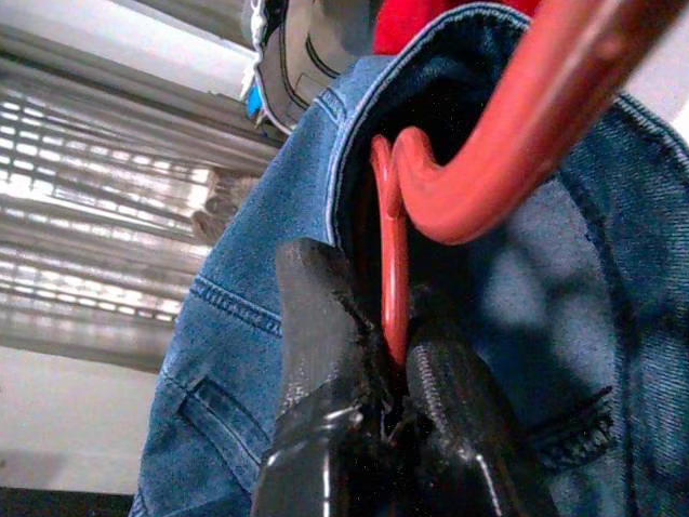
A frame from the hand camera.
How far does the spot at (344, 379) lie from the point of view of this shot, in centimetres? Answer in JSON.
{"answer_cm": 5.7}
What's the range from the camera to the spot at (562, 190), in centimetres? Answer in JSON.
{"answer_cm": 13.5}
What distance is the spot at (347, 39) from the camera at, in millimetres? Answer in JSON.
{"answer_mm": 418}
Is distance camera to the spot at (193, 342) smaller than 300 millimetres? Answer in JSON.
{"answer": true}
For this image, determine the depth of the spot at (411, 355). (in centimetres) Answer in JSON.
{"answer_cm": 6.8}
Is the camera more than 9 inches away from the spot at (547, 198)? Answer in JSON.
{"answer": false}
